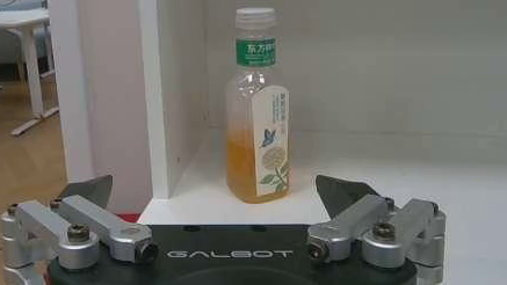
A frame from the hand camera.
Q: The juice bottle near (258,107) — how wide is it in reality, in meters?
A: 0.065 meters
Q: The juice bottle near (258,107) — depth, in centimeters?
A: 45.7 centimeters
